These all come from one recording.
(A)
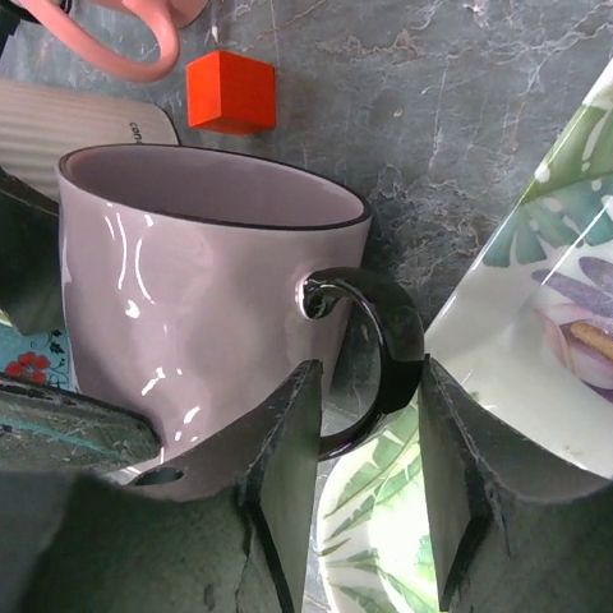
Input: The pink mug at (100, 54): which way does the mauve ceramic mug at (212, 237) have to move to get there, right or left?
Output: Left.
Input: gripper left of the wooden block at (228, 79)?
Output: Nope.
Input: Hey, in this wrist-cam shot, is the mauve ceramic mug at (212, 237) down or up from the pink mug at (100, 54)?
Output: Down.
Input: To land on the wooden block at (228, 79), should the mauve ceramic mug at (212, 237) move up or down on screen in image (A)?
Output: Up.
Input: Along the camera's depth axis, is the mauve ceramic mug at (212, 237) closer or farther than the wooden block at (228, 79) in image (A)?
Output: Closer.
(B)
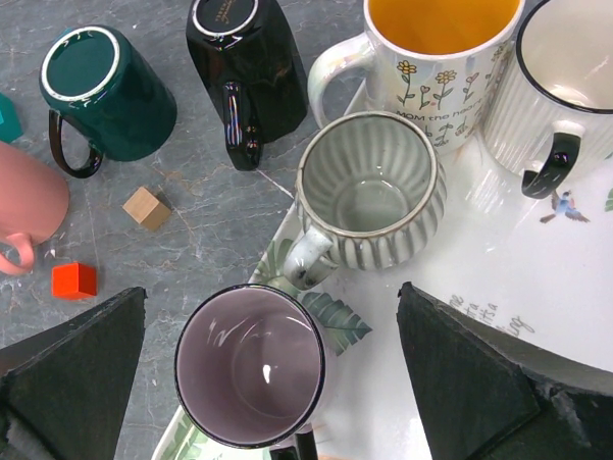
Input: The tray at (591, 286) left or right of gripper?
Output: Right.
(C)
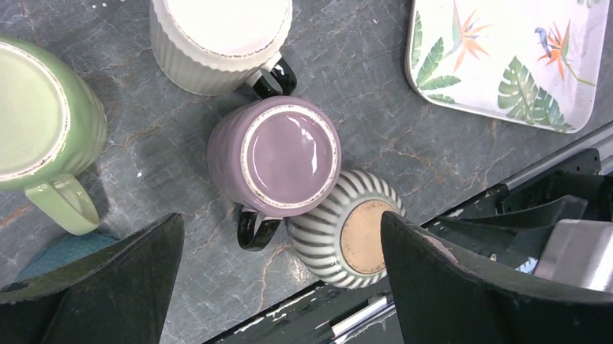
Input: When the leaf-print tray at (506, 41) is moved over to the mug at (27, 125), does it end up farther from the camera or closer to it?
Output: Closer.
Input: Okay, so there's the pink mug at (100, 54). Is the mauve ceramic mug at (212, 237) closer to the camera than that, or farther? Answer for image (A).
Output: Closer.
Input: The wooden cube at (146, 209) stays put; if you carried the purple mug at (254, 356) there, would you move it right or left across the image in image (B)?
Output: Left.
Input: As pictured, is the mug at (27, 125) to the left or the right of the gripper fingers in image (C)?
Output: Left.
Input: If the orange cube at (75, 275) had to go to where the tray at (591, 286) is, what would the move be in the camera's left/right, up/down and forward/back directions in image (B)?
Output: 38.0 centimeters right, 0.3 centimeters down and 6.6 centimeters back.
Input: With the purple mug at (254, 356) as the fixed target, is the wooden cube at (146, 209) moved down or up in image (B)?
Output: Down.
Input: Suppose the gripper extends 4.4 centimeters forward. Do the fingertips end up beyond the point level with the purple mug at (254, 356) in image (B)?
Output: Nope.
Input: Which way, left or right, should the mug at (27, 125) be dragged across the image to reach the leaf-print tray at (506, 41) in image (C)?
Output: Right.
